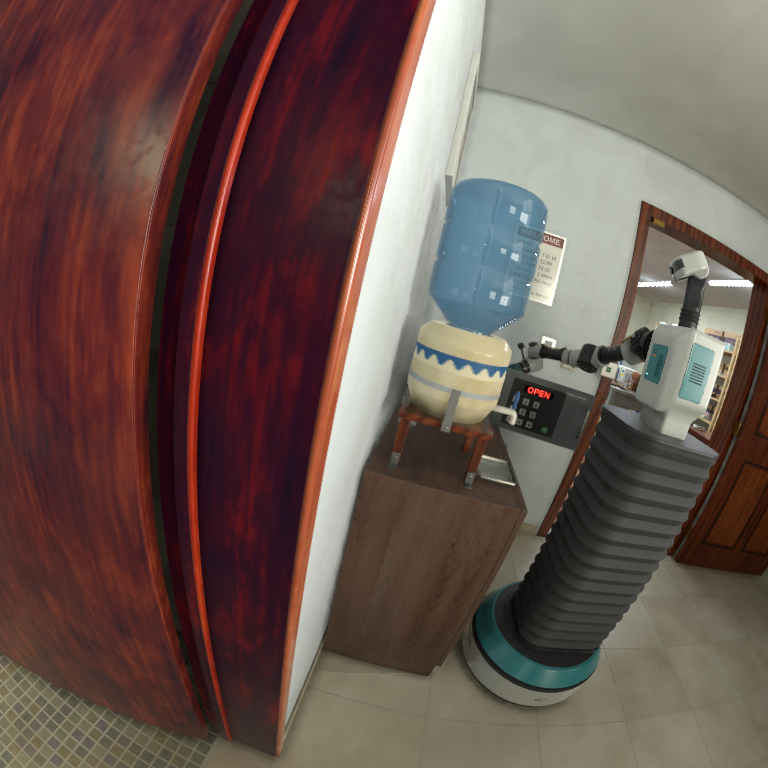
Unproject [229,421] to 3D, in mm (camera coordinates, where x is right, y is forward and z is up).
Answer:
(-163, 365, -40)

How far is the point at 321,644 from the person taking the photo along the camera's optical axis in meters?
1.039

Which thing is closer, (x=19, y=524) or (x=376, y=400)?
(x=19, y=524)

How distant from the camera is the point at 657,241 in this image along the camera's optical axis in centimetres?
288.3

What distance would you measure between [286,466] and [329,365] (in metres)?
0.119

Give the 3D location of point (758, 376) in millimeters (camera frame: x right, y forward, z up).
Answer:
(2431, 1507, 49)

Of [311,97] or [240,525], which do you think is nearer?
[311,97]

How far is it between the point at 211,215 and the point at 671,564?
3062 millimetres

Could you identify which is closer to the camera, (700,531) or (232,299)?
(232,299)

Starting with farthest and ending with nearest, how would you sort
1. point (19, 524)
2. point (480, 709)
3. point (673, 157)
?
1. point (673, 157)
2. point (480, 709)
3. point (19, 524)

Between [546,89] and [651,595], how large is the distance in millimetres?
2895

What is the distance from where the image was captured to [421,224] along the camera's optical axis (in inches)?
30.33

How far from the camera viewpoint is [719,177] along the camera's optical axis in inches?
50.82

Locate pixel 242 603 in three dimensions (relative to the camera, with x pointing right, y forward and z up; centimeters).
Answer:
(-20.2, 43.6, -31.4)

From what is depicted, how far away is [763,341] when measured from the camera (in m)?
1.506

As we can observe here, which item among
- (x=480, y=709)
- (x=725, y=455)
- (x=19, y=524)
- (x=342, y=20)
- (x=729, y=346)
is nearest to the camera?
(x=342, y=20)

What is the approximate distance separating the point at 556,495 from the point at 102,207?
7.672 ft

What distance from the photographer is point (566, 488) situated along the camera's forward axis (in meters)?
1.972

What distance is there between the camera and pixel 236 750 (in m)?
0.612

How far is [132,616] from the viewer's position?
1.398 feet

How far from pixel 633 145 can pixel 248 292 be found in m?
2.312

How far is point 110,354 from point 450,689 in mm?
1412

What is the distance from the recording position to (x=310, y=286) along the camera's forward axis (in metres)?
0.318
